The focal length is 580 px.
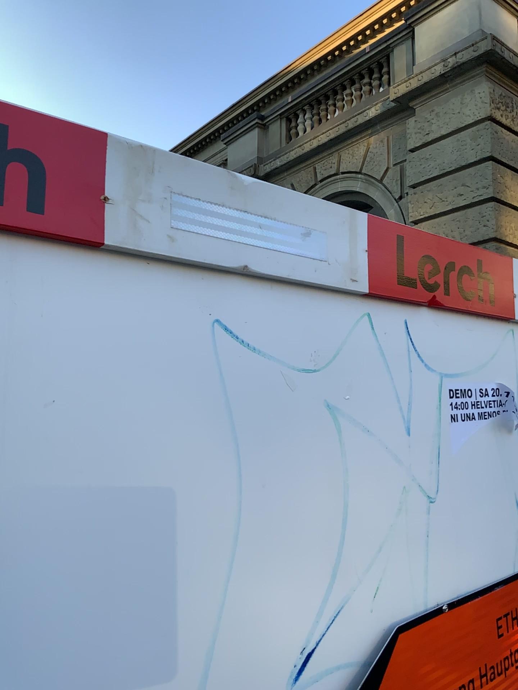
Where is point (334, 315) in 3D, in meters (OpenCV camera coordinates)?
(0.13, -0.04, 1.00)

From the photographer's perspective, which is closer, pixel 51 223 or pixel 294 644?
pixel 51 223

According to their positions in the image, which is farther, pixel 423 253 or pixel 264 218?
pixel 423 253

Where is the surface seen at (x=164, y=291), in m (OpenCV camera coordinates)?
(-0.13, -0.06, 0.80)

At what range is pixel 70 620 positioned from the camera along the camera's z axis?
671 millimetres

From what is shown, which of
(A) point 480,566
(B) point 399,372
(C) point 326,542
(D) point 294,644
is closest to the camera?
(D) point 294,644

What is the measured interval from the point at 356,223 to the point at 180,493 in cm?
56

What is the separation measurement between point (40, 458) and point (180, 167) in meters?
0.42

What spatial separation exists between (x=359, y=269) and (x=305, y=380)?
0.23 meters

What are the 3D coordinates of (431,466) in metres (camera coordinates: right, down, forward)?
(0.34, 0.25, 1.12)

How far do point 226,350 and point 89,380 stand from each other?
0.71ft

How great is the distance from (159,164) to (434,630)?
0.93m

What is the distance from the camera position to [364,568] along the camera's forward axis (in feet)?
3.23

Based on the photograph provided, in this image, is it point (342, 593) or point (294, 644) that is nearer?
point (294, 644)

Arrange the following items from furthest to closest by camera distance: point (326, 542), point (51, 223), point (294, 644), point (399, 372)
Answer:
point (399, 372), point (326, 542), point (294, 644), point (51, 223)

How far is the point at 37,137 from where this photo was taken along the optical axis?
2.22 ft

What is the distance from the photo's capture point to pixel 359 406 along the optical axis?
3.33ft

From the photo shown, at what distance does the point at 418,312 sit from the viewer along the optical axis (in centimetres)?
116

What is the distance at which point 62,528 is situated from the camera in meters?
0.68

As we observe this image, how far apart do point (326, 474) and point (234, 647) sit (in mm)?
290

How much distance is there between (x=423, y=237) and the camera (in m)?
1.15

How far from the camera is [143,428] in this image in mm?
755

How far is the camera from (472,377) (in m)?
1.25
